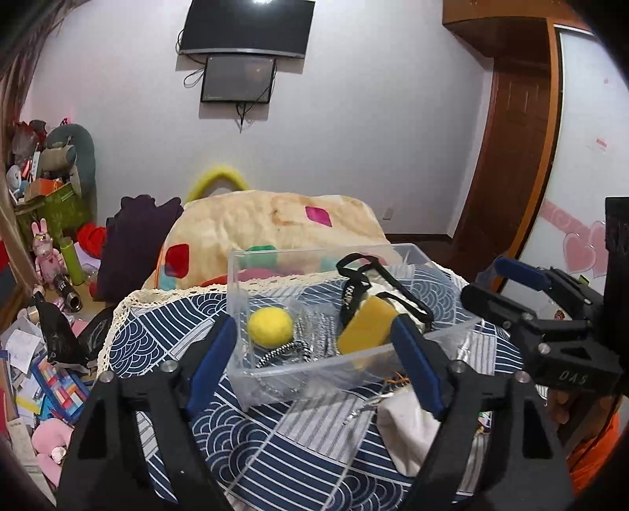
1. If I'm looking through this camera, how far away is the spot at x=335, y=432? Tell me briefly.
The spot at x=335, y=432 sits about 175 mm away.
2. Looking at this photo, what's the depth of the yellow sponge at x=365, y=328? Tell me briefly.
The yellow sponge at x=365, y=328 sits about 212 mm away.
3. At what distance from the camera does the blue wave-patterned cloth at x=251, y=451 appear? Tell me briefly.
It's 151 mm away.
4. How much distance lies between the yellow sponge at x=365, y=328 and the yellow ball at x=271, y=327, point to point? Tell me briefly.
I'd say 91 mm.
